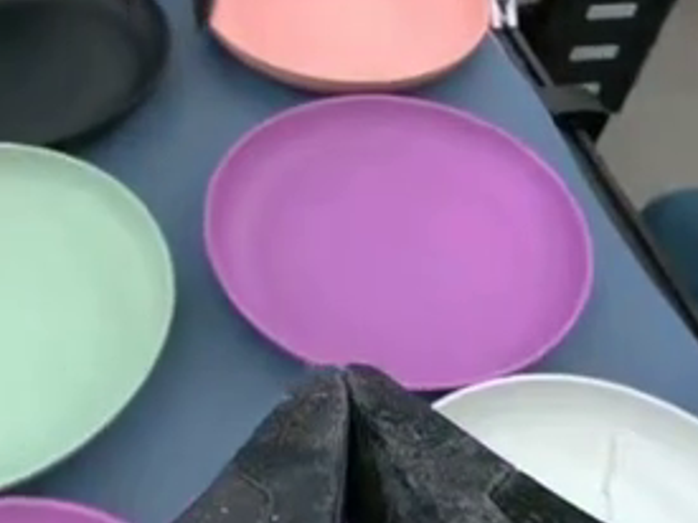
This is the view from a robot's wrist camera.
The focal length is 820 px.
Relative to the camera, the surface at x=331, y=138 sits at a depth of 0.466 m.
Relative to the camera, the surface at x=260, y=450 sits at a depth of 0.077 m.
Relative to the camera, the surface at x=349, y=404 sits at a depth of 0.091 m.
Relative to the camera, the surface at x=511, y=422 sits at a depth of 0.363 m.
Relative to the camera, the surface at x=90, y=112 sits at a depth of 0.465 m.
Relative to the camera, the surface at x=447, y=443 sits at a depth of 0.081 m.
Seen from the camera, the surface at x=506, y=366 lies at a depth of 0.371 m.
